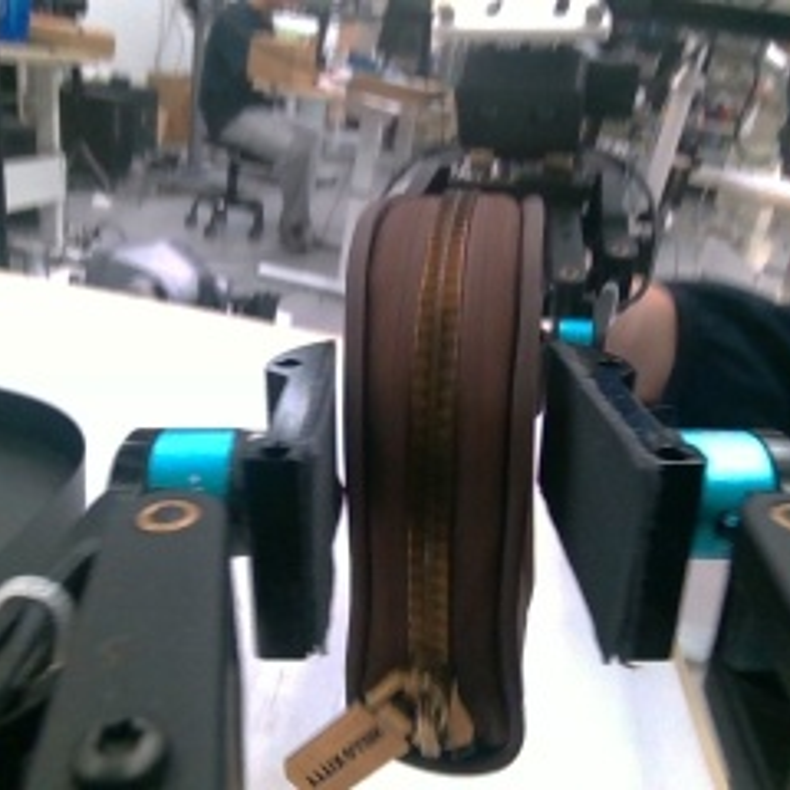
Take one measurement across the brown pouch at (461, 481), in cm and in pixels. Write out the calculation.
Physical size ≈ 2.5 cm
Opposite edges: (347, 478), (531, 484)
Size in the image = √((531 - 347)² + (484 - 478)²) = 184 px
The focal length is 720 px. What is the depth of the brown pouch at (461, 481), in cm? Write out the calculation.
Distance from the camera = focal length × physical size / size in the image = 720 × 2.5 / 184 = 9.8 cm
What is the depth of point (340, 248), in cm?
344.3
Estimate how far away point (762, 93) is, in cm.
295.6
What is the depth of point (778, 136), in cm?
301.8
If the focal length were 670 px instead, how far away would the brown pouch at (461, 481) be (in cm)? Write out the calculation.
Distance from the camera = focal length × physical size / size in the image = 670 × 2.5 / 184 = 9.1 cm
